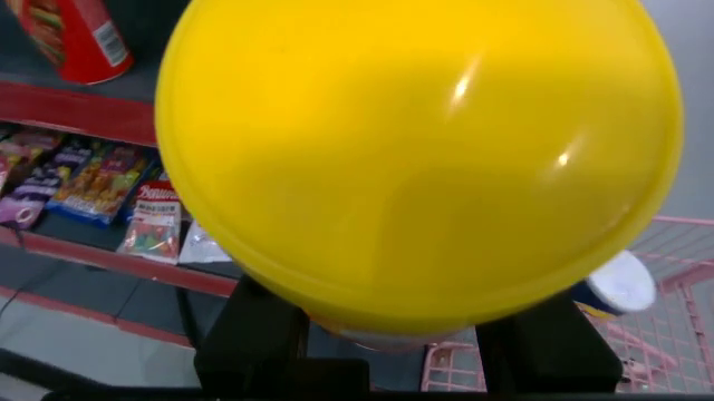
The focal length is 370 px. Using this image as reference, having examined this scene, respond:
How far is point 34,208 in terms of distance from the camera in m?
0.771

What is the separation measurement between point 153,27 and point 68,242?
1.821ft

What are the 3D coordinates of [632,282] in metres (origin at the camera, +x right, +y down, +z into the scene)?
(0.253, 0.073, 0.338)

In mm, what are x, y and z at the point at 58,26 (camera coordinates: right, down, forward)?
(-245, -146, 303)

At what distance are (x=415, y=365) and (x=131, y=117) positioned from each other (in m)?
0.868

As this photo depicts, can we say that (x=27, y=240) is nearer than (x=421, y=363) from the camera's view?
Yes

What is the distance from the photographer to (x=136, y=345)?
3.535ft

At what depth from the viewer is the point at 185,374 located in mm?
1045

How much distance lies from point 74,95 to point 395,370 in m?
0.884

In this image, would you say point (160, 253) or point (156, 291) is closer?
point (160, 253)

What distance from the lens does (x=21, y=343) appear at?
1103 millimetres

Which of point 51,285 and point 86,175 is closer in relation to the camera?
point 86,175

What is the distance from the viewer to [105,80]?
1.145 ft

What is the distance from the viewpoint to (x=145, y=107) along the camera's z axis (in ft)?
1.088

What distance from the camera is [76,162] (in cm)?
84.1

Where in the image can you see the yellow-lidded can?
(418, 156)

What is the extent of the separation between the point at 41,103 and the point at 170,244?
0.396m

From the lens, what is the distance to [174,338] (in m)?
1.051
